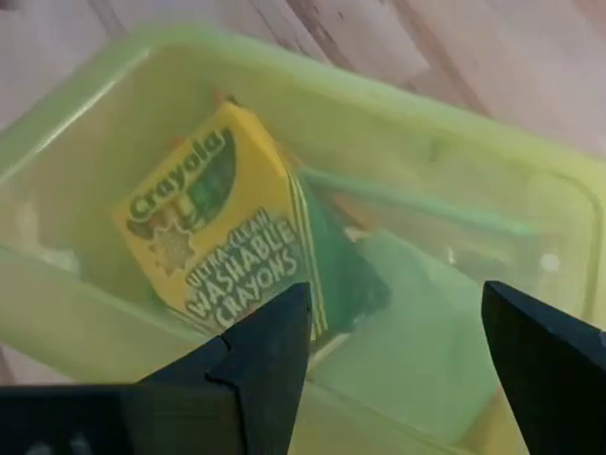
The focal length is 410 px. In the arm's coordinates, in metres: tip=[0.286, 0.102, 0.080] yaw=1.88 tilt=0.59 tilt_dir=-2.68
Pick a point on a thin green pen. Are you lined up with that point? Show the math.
Thin green pen: pixel (419, 201)
Where the gripper would land: (403, 310)
Error right in the image ~ 0.010 m
Error up in the image ~ 0.057 m
Image right, in the arm's axes = (cos(yaw), sin(yaw)) = (cos(1.88), sin(1.88)) = (-0.304, 0.953)
Image up, in the arm's axes = (-sin(yaw), cos(yaw)) = (-0.953, -0.304)
Move = error right * image right + error up * image up = 0.010 * (-0.304, 0.953) + 0.057 * (-0.953, -0.304) = (-0.057, -0.008) m
Goal = tip + move = (0.286, 0.102) + (-0.057, -0.008) = (0.229, 0.094) m
Length of the move = sqrt((-0.057)**2 + (-0.008)**2) = 0.058 m
Lined up (within 0.02 m)? 0.058 >= 0.02, so no
